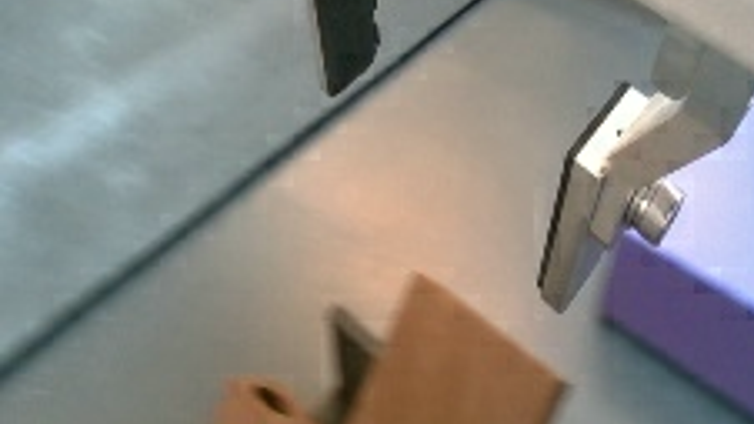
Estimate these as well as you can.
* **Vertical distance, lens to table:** 9.2 inches
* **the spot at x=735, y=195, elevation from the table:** 2.1 inches
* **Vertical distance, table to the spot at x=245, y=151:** 0.6 inches
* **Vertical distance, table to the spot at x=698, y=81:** 7.3 inches
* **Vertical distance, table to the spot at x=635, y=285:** 1.2 inches
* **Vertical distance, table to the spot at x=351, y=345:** 1.7 inches
